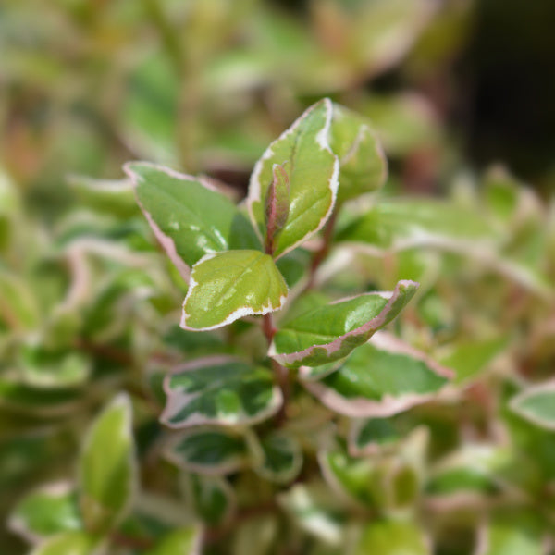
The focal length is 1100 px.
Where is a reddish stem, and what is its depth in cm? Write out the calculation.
Pixel: (322, 249)
Edge pixels: (307, 289), (336, 209)
Span in pixels = √((336 − 307)² + (289 − 209)²) = 85 px
Physical span ≈ 1.3 cm
Depth = focal length × physical span / span in pixels = 1100 × 1.3 / 85 = 16.8 cm
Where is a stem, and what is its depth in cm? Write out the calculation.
Pixel: (277, 371)
Edge pixels: (267, 314), (286, 419)
Span in pixels = √((286 − 267)² + (419 − 314)²) = 107 px
Physical span ≈ 1.5 cm
Depth = focal length × physical span / span in pixels = 1100 × 1.5 / 107 = 15.4 cm
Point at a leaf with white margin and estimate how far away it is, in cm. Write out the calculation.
Pixel: (302, 178)
Edge pixels: (277, 257), (321, 100)
Span in pixels = √((321 − 277)² + (257 − 100)²) = 163 px
Physical span ≈ 2.1 cm
Depth = focal length × physical span / span in pixels = 1100 × 2.1 / 163 = 14.2 cm
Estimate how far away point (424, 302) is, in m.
0.18
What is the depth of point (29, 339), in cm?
18.7
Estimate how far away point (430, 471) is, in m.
0.18
